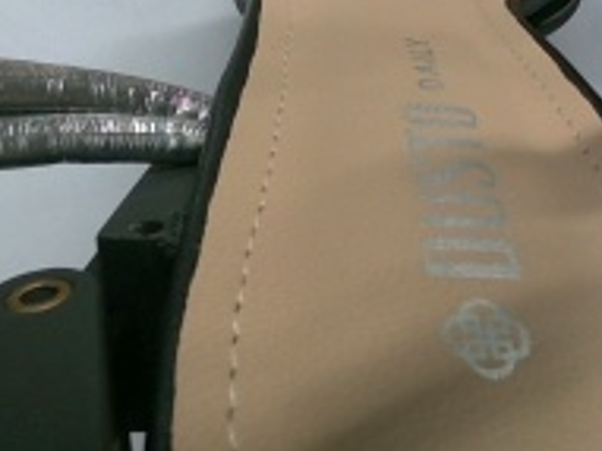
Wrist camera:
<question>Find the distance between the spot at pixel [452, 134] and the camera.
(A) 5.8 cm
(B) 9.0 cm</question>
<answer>B</answer>
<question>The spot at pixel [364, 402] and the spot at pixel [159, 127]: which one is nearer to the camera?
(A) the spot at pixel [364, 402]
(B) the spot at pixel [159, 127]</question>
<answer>A</answer>
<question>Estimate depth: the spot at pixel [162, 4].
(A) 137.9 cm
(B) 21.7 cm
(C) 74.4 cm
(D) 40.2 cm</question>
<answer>B</answer>
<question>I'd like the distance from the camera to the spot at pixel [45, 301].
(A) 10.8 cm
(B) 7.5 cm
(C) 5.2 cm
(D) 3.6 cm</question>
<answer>B</answer>
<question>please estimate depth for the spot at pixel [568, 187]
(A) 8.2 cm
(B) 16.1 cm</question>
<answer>A</answer>
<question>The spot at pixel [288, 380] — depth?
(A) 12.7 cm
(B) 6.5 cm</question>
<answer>B</answer>
